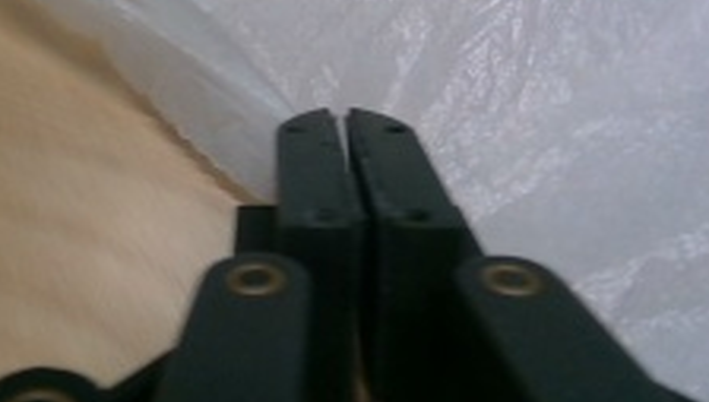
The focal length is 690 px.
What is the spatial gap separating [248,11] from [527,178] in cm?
5.4

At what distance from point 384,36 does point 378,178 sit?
41 mm

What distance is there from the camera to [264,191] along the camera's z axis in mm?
94

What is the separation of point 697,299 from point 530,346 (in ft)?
0.139

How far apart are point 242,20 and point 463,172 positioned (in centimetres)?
4.6

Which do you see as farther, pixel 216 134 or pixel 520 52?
pixel 520 52

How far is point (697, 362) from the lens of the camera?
94 mm

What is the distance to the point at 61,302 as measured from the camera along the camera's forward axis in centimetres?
10.4

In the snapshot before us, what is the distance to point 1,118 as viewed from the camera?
0.114 m

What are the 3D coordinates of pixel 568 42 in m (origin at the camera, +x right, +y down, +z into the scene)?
(0.039, -0.030, 0.131)

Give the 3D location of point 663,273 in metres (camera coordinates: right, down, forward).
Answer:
(0.040, 0.009, 0.097)

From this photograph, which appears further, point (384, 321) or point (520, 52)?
point (520, 52)

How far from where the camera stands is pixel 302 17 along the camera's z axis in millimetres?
118

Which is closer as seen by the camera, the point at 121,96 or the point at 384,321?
the point at 384,321

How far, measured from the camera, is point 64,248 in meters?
0.107

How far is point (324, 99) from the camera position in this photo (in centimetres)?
10.4

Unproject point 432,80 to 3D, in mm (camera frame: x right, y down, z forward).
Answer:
(12, -19, 106)

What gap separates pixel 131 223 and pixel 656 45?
10.0cm

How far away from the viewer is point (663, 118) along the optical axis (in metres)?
0.127

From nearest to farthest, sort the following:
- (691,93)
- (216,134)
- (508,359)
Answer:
(508,359), (216,134), (691,93)

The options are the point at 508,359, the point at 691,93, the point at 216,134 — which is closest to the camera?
the point at 508,359

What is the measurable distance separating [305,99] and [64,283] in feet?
0.155

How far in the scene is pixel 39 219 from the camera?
10.8 centimetres
